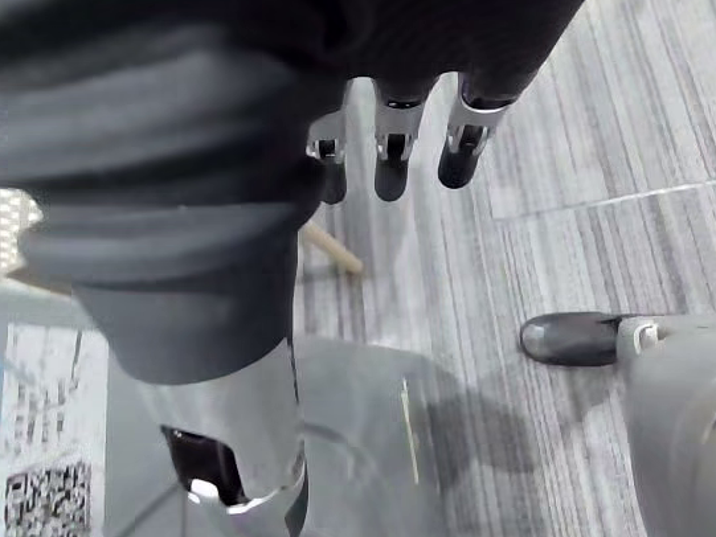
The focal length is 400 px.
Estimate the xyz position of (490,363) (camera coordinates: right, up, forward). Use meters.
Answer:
(0.186, -0.134, 0.577)

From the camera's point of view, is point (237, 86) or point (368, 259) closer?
point (237, 86)

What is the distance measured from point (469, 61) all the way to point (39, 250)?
0.278 ft

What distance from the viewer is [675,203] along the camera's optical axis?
558 millimetres

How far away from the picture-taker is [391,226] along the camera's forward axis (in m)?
0.674

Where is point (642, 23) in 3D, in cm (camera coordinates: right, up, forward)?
(43.8, 37.9, 63.5)

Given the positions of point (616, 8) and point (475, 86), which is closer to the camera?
point (475, 86)

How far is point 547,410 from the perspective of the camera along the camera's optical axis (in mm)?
543

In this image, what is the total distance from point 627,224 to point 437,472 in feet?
1.416

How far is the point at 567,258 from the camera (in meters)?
0.580

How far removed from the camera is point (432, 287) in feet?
2.058

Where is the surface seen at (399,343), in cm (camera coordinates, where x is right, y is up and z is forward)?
(6.3, -11.6, 62.3)

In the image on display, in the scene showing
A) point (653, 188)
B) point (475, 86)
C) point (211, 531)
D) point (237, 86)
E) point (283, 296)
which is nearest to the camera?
point (237, 86)

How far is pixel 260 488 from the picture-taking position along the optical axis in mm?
72

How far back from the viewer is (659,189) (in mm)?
568

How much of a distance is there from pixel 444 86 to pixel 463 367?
47.5 cm

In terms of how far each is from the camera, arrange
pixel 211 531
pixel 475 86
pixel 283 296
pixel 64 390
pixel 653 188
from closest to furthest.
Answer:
pixel 283 296 < pixel 475 86 < pixel 64 390 < pixel 211 531 < pixel 653 188

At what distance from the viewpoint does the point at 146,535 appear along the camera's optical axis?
14.4cm

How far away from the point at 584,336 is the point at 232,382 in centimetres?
55.6

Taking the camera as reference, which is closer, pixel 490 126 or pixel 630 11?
pixel 490 126

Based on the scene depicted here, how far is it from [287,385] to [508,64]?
8.3cm

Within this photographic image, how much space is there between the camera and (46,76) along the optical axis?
4.0cm

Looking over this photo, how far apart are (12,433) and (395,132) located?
0.166m
